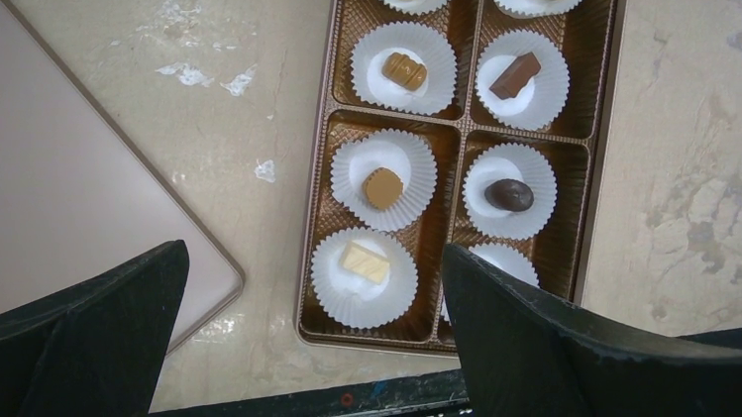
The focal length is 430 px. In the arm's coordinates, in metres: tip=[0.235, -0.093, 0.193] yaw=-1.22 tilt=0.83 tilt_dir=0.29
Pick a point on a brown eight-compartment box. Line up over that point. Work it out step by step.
Brown eight-compartment box: at (461, 130)
Spot straight below the gripper: (307, 216)
Error right in the picture ≈ 0.104 m
Error up in the picture ≈ 0.059 m
Picture right, in the arm's axes = (cos(yaw), sin(yaw)) = (cos(-1.22), sin(-1.22)) = (0.344, -0.939)
Picture up, in the arm's axes = (-sin(yaw), cos(yaw)) = (0.939, 0.344)
Move = error right × picture right + error up × picture up = 0.104 × (0.344, -0.939) + 0.059 × (0.939, 0.344) = (0.091, -0.077) m
Target = tip + move = (0.235, -0.093) + (0.091, -0.077) = (0.326, -0.170) m
Length of the move = √(0.091² + (-0.077)²) = 0.119 m
Lined up before the move (within 0.02 m)? 0.119 ≥ 0.02, so no
